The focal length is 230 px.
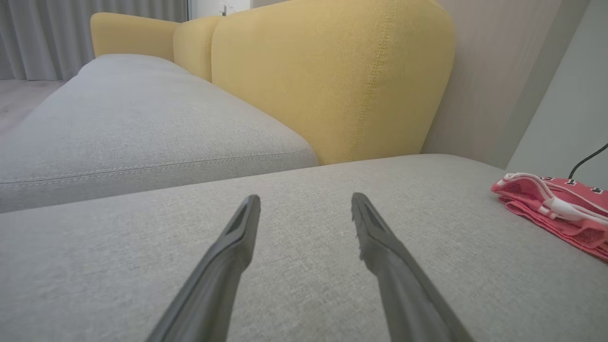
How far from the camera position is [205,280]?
64 millimetres

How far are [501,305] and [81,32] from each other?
3.744 m

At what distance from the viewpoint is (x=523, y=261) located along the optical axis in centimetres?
17.8

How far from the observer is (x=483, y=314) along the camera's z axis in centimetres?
12.8

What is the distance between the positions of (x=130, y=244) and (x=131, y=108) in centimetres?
42.2

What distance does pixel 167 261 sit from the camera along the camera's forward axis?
0.448ft

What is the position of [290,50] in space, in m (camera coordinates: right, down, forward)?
(-0.037, -0.364, 0.636)

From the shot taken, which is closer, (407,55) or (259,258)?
(259,258)

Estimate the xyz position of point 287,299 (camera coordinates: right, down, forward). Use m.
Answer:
(-0.009, 0.063, 0.122)

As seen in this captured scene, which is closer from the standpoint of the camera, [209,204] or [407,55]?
[209,204]

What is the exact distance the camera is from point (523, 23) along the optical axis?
47.0 centimetres

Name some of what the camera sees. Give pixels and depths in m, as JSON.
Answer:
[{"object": "garment", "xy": [555, 209], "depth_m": 0.227}]

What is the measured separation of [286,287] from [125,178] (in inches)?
12.19

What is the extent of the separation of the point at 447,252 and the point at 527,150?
57.3 cm

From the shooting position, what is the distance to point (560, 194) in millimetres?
262

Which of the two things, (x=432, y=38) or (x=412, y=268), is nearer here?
(x=412, y=268)

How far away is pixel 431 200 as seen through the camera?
0.251m

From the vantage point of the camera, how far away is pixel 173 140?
0.381 m
